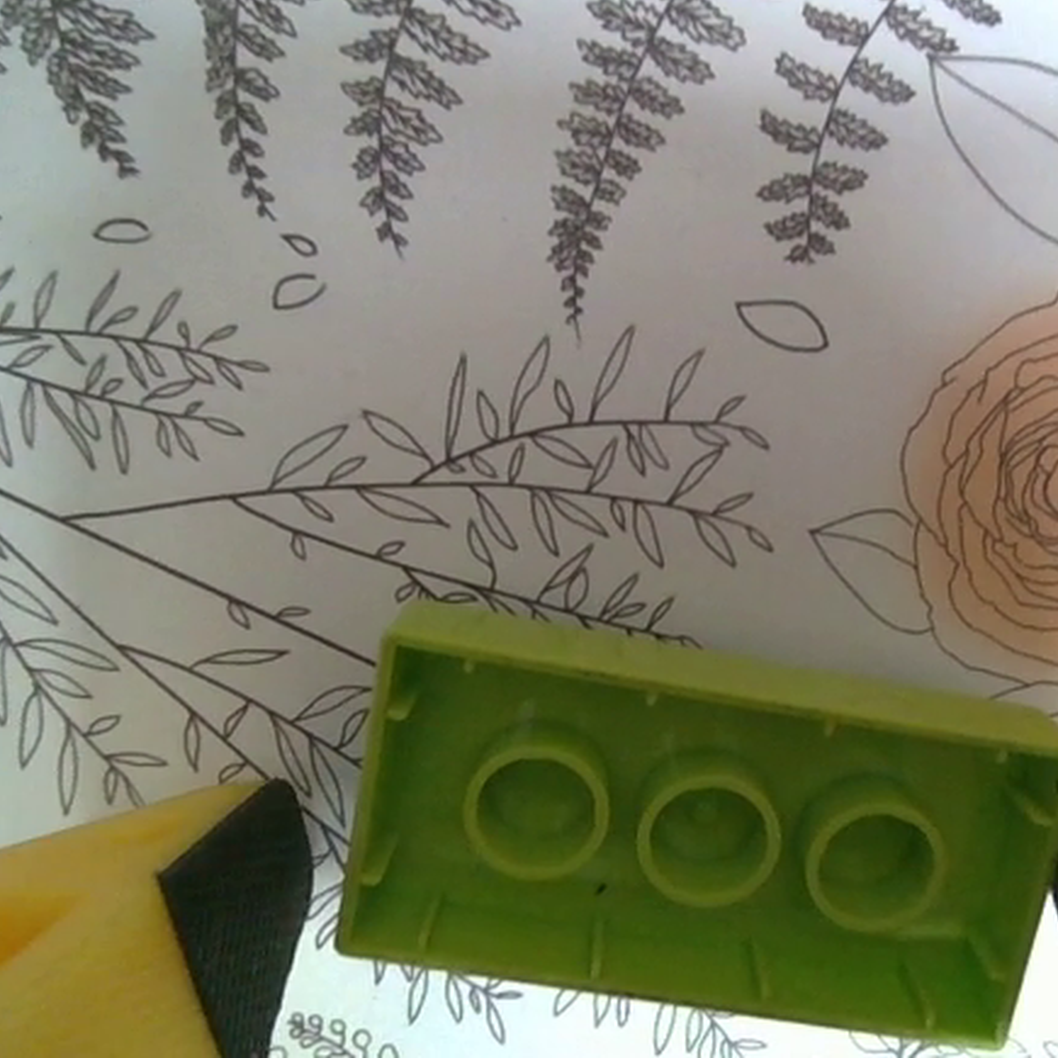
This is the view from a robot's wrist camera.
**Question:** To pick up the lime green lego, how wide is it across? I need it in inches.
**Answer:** 1.3 inches

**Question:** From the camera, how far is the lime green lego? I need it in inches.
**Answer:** 3.5 inches

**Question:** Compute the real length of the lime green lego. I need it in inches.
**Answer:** 2.5 inches

